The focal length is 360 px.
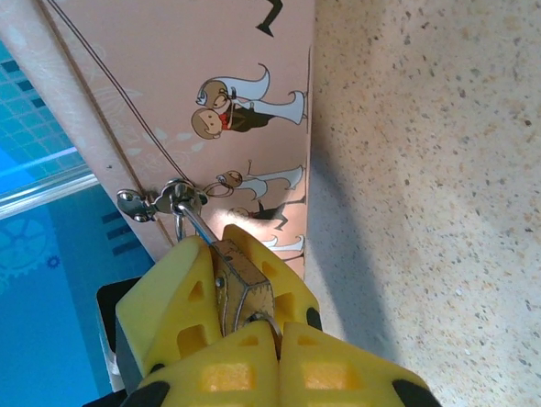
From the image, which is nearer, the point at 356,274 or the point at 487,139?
the point at 487,139

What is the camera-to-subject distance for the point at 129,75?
12.5 centimetres

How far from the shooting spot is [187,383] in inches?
2.50

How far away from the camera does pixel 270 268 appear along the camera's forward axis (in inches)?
4.51

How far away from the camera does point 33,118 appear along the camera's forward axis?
0.697 m

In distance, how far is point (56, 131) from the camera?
2.453ft

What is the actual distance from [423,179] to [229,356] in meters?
0.139

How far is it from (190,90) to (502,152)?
0.116 m

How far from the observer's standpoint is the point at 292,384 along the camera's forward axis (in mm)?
62

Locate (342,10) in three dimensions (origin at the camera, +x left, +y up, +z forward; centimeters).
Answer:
(-3.7, 9.9, 18.4)

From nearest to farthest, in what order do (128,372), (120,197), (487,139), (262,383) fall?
(262,383), (128,372), (487,139), (120,197)

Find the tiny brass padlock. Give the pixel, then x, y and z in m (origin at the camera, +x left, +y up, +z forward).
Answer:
[241,292], at (0.008, -0.024, 0.096)

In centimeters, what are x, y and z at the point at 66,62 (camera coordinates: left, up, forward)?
(6.6, 4.5, 11.7)

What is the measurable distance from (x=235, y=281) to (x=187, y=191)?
70mm

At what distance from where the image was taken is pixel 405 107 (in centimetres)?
16.8

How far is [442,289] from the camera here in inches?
7.75

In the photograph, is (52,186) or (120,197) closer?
(120,197)

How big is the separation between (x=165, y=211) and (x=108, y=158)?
1.27 inches
